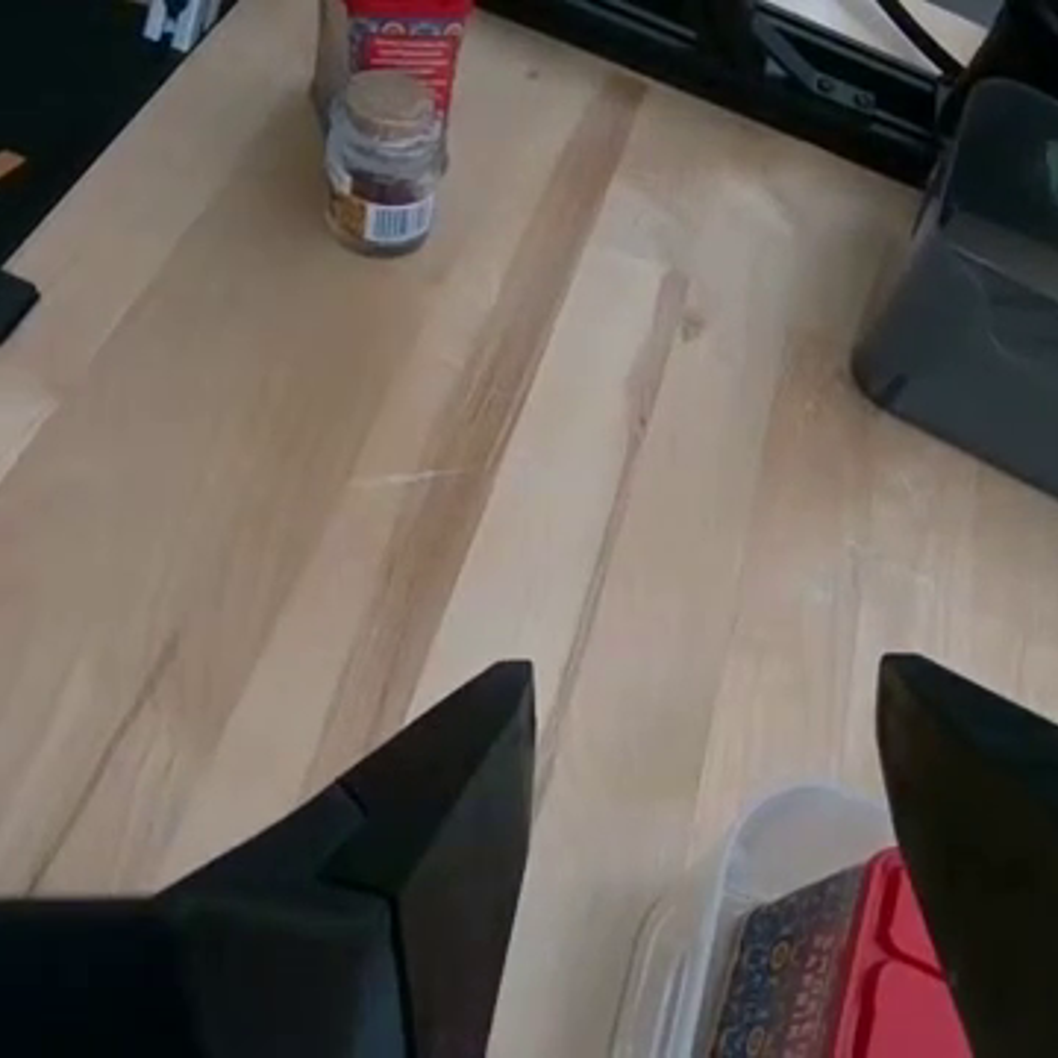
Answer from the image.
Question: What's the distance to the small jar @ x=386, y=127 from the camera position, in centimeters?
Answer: Close to 32.7 cm.

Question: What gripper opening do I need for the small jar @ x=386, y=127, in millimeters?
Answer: The small jar @ x=386, y=127: about 42 mm.

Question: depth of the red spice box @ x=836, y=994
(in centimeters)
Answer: Close to 21.0 cm.

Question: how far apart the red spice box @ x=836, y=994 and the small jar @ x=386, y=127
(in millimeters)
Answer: Straight line: 297 mm.

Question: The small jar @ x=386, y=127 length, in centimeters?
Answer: It measures roughly 6.4 cm.

